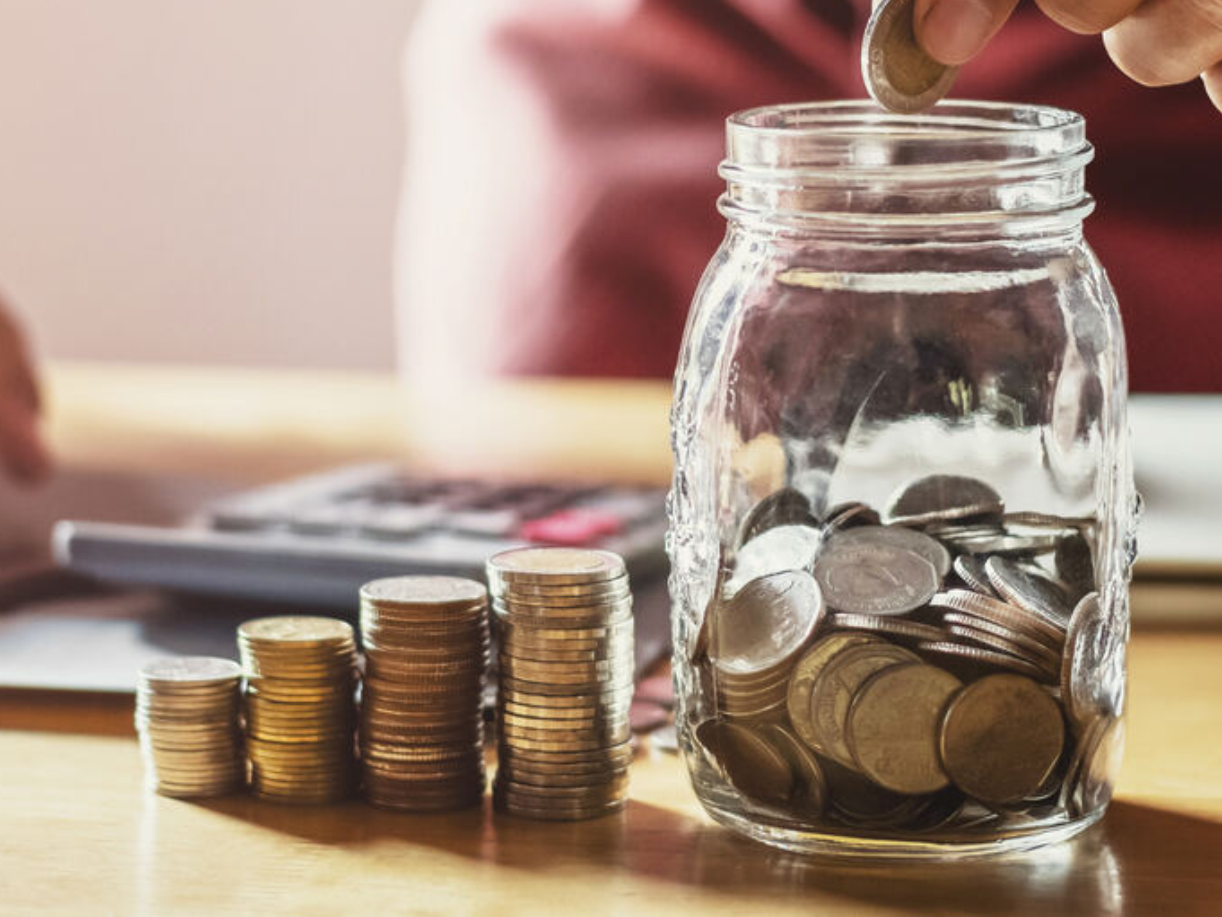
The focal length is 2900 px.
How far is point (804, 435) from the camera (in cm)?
54.1
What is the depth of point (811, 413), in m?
0.540
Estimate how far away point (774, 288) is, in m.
0.544
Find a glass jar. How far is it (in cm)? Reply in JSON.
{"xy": [901, 487], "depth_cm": 53.7}
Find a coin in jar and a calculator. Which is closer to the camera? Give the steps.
Coin in jar: pixel (901, 727), depth ≈ 50.2 cm
Calculator: pixel (368, 532), depth ≈ 66.9 cm
Comparison: 50.2 < 66.9
Closer: coin in jar
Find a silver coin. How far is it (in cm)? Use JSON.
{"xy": [876, 573], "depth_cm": 51.4}
